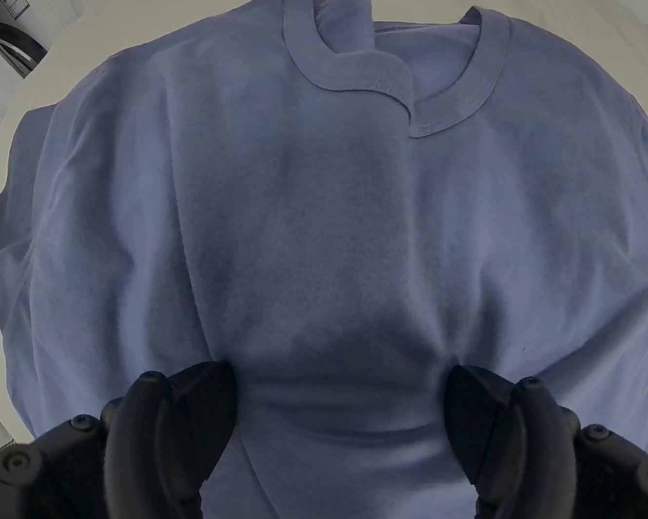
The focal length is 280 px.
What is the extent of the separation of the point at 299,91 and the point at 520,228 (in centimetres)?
12.9

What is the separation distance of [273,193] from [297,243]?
0.025 meters

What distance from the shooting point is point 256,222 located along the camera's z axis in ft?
0.392

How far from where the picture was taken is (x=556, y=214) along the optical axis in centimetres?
10.7

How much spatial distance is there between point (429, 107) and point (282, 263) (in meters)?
0.101

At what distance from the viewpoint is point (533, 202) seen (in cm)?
11.0

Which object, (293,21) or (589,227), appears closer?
(589,227)

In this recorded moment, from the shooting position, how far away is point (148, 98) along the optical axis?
0.123 metres

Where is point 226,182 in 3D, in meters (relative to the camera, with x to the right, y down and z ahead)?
(-0.046, -0.035, 0.122)

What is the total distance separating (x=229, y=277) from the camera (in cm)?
11.8

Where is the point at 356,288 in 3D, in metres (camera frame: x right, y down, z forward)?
(0.013, 0.012, 0.112)

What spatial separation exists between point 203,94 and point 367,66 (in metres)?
0.086

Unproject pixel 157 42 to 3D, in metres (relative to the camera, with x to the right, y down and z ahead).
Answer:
(-0.116, -0.142, 0.126)

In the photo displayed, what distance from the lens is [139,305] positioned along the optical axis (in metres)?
0.121

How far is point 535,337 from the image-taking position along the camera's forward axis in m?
0.107

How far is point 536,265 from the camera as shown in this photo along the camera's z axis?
0.111m

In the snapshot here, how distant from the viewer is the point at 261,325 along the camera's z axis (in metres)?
0.116

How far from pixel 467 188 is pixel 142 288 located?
16.4cm

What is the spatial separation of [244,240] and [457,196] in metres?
0.096
